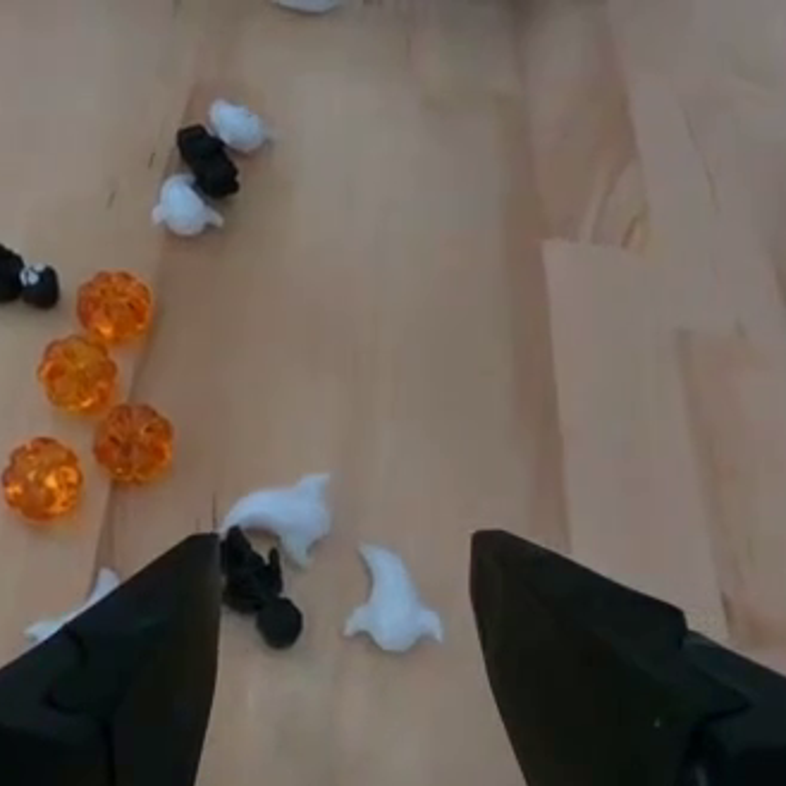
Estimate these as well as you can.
Operator: Would a person carrying the small orange bead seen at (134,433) over to the white ghost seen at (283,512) have to move it toward the right or the left side of the photo?
(a) left
(b) right
Robot: b
Operator: Is the small orange bead thinner than 0.48 inches across?
(a) Yes
(b) No
Robot: b
